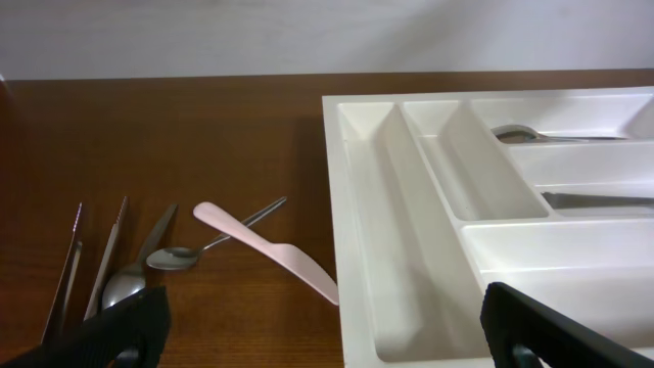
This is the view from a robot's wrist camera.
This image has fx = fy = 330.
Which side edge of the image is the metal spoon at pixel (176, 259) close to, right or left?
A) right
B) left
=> B
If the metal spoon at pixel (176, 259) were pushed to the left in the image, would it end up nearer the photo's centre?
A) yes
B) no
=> B
